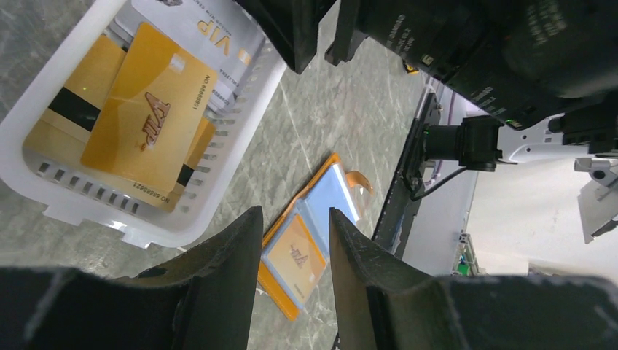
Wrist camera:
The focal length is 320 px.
(1) Of two statements, 'the gold card at [149, 119] is left of the centre' and 'the gold card at [149, 119] is right of the centre', which is true, the first or the second? Answer in JSON.
Solution: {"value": "the first"}
(2) Which side of the white basket at [78, 198] would you tap to send it toward the middle of the picture, right or left? Answer in JSON.
Solution: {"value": "left"}
